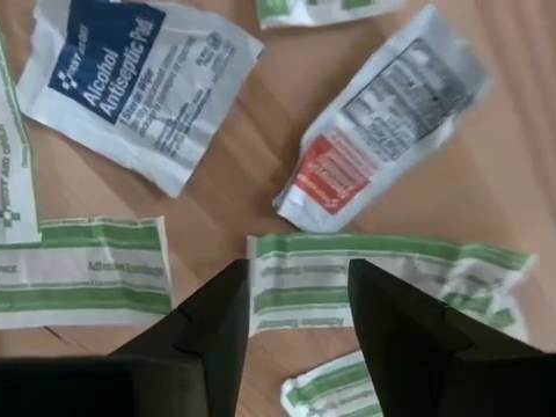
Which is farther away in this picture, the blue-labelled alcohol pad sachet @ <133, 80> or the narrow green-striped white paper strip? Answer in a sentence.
Of the two, the blue-labelled alcohol pad sachet @ <133, 80> and the narrow green-striped white paper strip, the farther is the narrow green-striped white paper strip.
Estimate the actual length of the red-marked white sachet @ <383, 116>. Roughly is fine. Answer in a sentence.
Tip to tip, the red-marked white sachet @ <383, 116> measures about 0.07 m.
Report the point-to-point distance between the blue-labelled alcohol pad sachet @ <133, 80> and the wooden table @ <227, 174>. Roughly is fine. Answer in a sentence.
As the crow flies, the blue-labelled alcohol pad sachet @ <133, 80> to the wooden table is 0.03 m.
